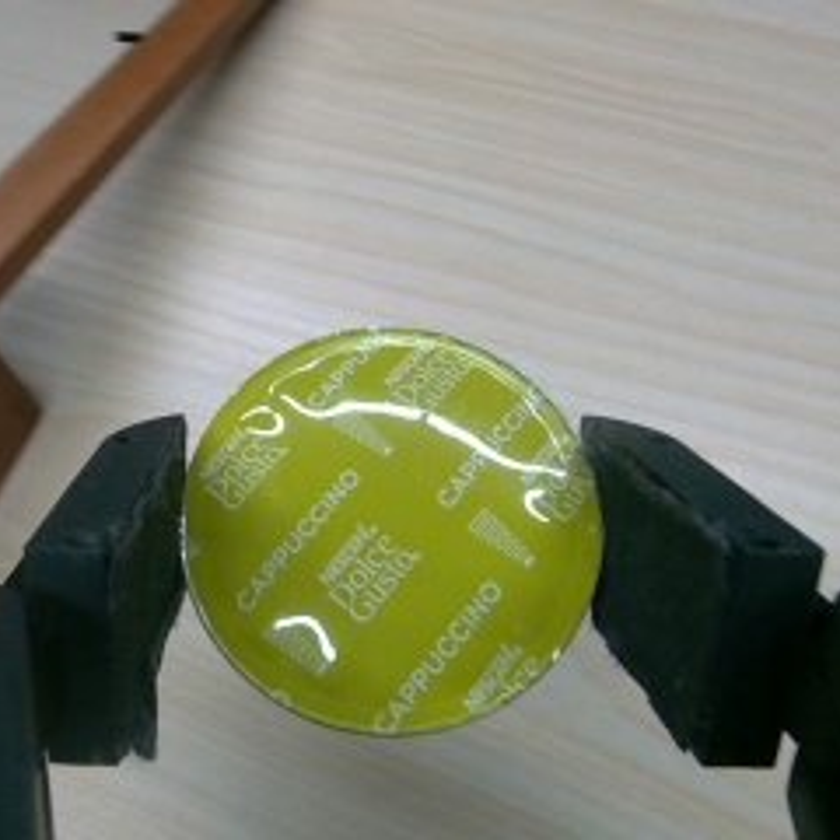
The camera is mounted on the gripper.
Prompt: distance from camera to the yellow-green foil lid at (x=393, y=533), in millimetres? A rough figure will do.
Response: 80 millimeters

Prompt: how wide would u say the yellow-green foil lid at (x=393, y=533) is
(Unit: millimetres) A rough figure will do.
Response: 45 millimeters

